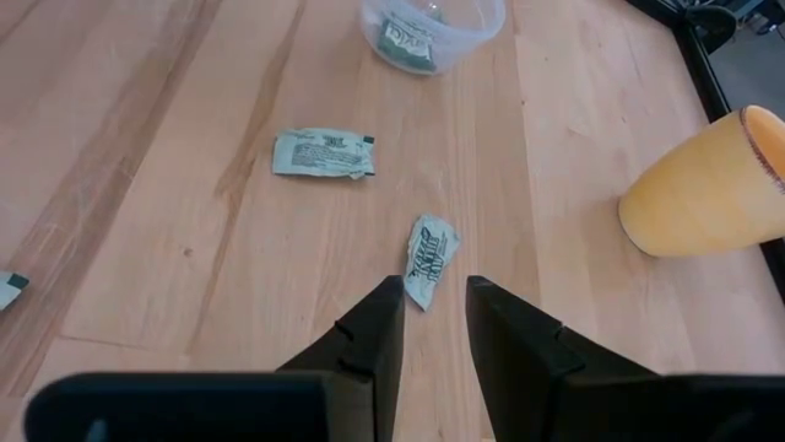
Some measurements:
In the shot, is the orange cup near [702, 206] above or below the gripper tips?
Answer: above
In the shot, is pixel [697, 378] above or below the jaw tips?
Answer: below
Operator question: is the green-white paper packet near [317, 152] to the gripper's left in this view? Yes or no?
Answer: yes
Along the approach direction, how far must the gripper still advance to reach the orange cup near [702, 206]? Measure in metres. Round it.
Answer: 0.15
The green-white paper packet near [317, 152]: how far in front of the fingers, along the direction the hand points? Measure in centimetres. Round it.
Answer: 12
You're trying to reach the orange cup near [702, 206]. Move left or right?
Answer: right
